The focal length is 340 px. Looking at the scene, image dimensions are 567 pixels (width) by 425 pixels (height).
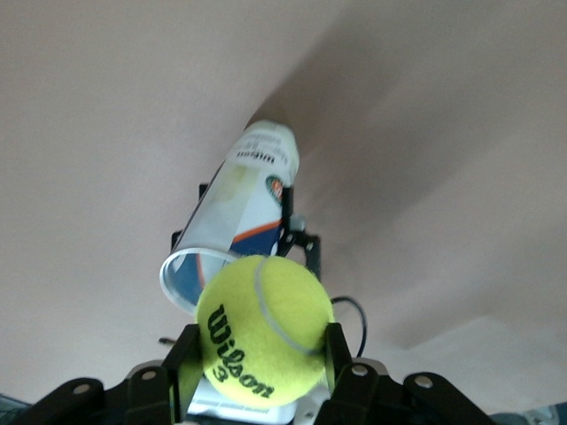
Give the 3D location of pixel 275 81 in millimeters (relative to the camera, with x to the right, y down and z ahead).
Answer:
(-10, -133, 342)

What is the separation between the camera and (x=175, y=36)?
0.33 meters

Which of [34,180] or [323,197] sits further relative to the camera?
[34,180]

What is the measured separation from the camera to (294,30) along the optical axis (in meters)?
0.31

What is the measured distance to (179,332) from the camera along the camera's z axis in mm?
674

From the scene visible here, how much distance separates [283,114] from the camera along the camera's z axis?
364 millimetres

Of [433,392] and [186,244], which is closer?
[433,392]

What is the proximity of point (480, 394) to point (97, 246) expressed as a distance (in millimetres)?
787

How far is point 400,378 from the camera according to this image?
69.6 cm

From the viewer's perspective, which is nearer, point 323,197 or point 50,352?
point 323,197

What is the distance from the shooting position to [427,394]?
0.10 meters

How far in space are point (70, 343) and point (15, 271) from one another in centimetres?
25.0

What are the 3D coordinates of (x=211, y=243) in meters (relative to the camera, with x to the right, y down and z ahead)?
(-0.047, 0.019, 0.218)

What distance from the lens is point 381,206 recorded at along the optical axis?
426 millimetres

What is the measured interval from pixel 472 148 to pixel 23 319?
889 mm

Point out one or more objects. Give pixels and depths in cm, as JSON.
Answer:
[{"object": "can", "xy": [238, 225], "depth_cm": 23.5}, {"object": "ball", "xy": [264, 328], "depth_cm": 12.9}]

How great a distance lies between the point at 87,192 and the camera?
468 mm

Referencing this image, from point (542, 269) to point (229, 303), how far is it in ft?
1.63
